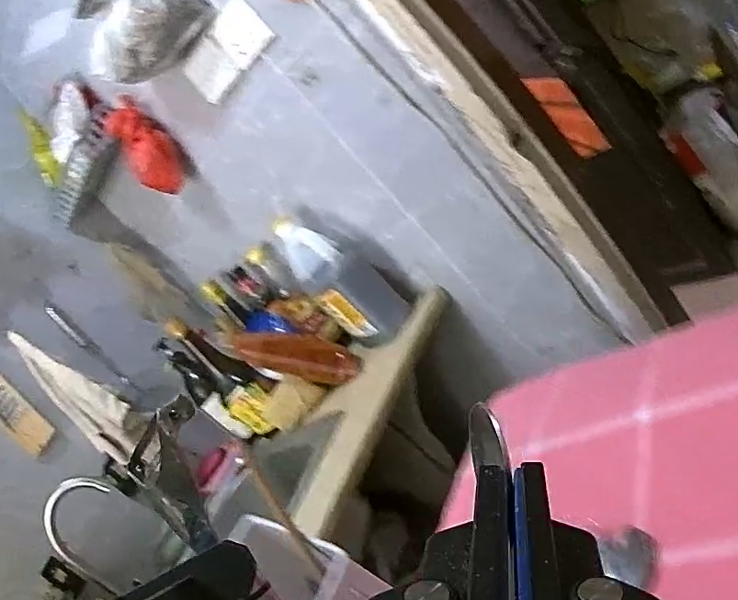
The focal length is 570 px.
> Give the depth of the spot at (349, 359) relative to the camera.
Looks like 88.5 cm.
> Which is closer: the spot at (234, 206), the spot at (333, 35)?
The spot at (333, 35) is closer.
> For this image, is the spot at (285, 313) less than 130 cm away from the camera? Return a boolean.
True
> Is the spot at (461, 76) out past 100 cm from the camera? Return a boolean.
False
